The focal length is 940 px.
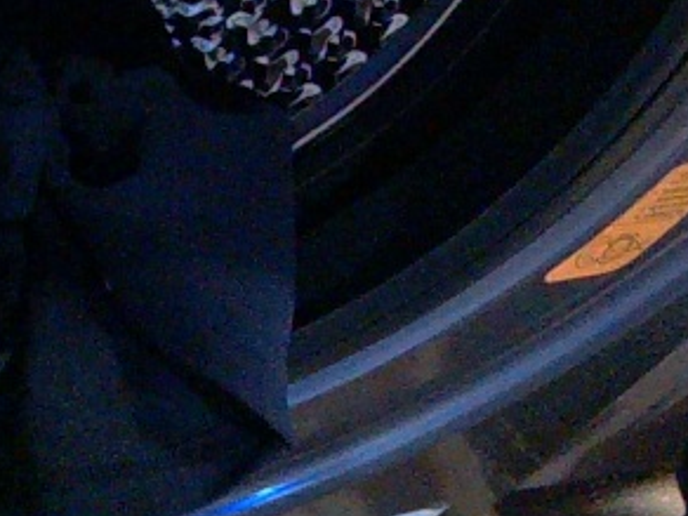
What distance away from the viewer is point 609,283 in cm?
36.7

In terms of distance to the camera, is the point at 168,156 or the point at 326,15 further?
the point at 326,15

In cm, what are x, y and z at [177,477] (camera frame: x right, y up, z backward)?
(-5.1, -6.8, -28.7)

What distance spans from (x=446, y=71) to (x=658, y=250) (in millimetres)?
100

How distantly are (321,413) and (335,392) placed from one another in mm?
15

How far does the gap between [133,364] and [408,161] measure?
12.3cm

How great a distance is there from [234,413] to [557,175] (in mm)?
125

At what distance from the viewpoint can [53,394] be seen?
0.928 ft

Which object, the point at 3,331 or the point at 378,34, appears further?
the point at 378,34

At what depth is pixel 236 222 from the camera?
0.33 metres

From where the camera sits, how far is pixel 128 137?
0.35 meters

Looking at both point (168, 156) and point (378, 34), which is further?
point (378, 34)

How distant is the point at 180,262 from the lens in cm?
31.0

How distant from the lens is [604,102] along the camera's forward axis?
11.19 inches

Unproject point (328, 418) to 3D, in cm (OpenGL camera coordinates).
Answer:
(-0.7, -6.3, -37.2)

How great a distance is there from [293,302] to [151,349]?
0.05 metres

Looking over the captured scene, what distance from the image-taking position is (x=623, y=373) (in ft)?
1.45

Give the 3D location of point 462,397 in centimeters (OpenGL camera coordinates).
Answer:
(4.7, -5.7, -39.5)

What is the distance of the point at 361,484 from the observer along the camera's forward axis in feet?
1.39

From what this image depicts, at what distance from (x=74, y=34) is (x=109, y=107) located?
192 millimetres

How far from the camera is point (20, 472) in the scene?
27.2cm
